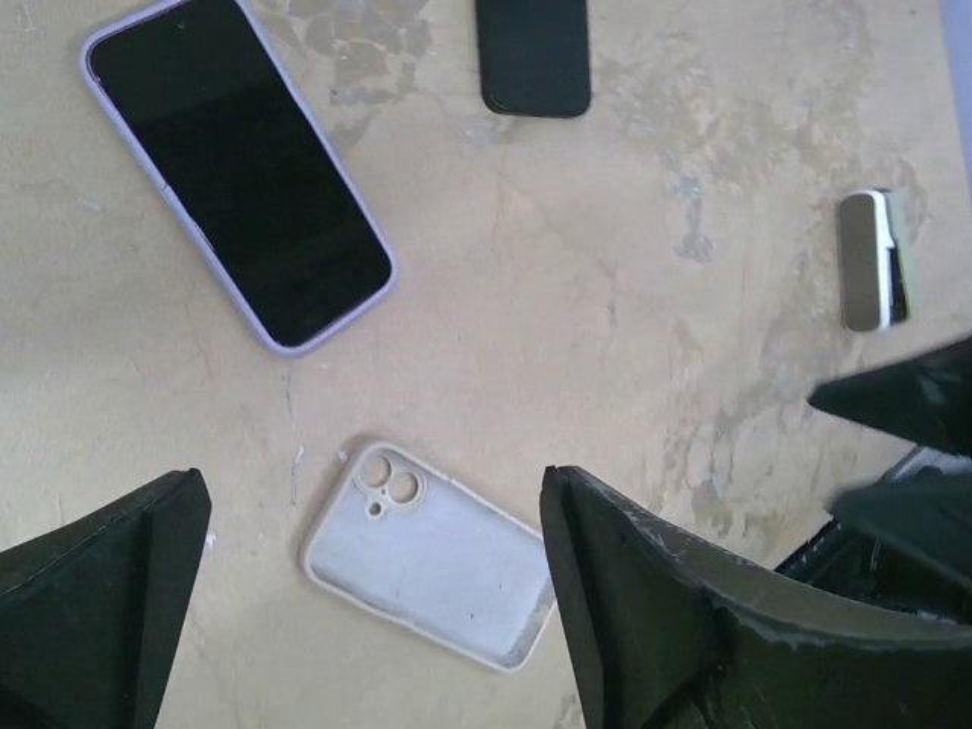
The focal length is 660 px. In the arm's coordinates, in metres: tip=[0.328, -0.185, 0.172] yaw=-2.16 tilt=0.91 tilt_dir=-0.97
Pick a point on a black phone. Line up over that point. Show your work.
Black phone: pixel (535, 55)
Where the gripper would land: (236, 424)
Error right in the image ≈ 0.157 m
Error up in the image ≈ 0.195 m
Image right, in the arm's axes = (cos(yaw), sin(yaw)) = (cos(-2.16), sin(-2.16)) = (-0.556, -0.831)
Image up, in the arm's axes = (-sin(yaw), cos(yaw)) = (0.831, -0.556)
Move = error right × image right + error up × image up = 0.157 × (-0.556, -0.831) + 0.195 × (0.831, -0.556) = (0.075, -0.239) m
New position = tip + move = (0.328, -0.185) + (0.075, -0.239) = (0.403, -0.424) m
Length of the move = √(0.075² + (-0.239)²) = 0.250 m
Lined up already (within 0.02 m)? 0.250 ≥ 0.02, so no
